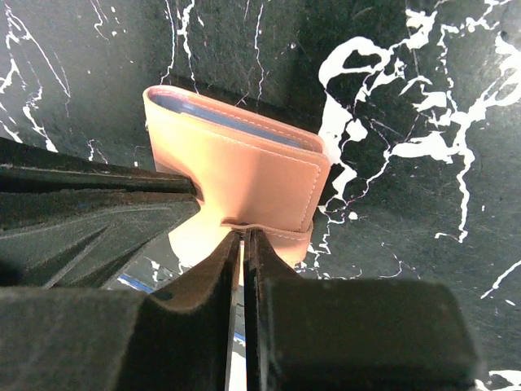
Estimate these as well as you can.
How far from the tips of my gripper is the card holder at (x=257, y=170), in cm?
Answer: 3.9
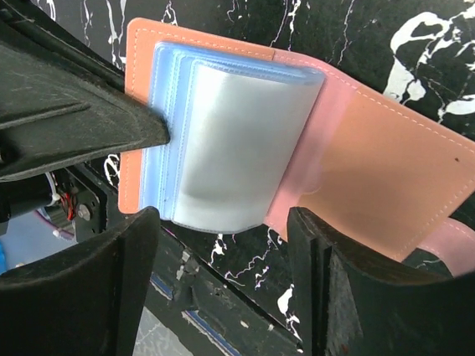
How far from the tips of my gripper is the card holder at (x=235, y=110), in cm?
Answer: 4.5
